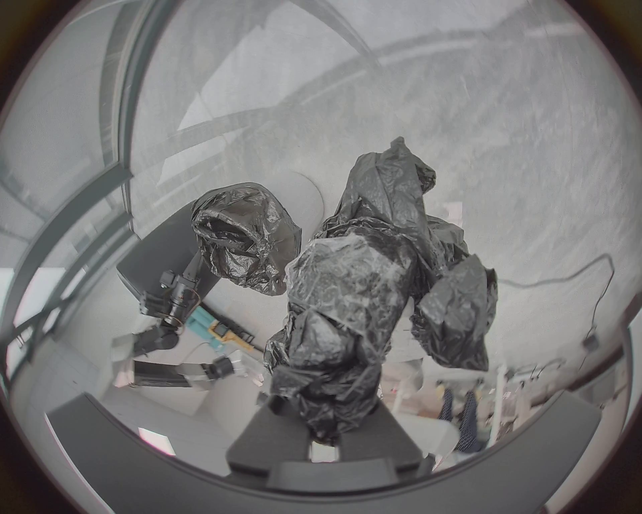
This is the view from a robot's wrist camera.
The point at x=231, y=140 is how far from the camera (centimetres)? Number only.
41.0
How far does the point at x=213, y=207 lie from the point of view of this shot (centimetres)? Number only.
25.7
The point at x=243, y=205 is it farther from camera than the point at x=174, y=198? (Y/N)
N.
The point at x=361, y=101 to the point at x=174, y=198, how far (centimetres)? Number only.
104.0
